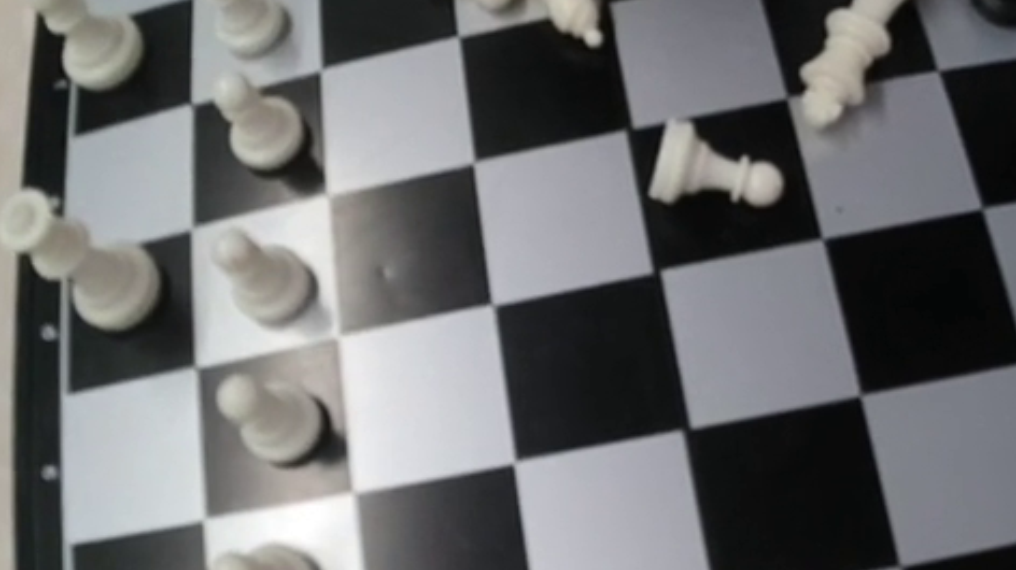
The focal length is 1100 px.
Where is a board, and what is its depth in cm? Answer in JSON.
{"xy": [722, 538], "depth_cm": 19.2}
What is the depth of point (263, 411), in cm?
19.3
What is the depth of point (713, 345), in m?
0.203
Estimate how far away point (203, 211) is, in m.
0.225
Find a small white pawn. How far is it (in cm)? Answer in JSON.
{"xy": [687, 168], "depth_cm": 20.1}
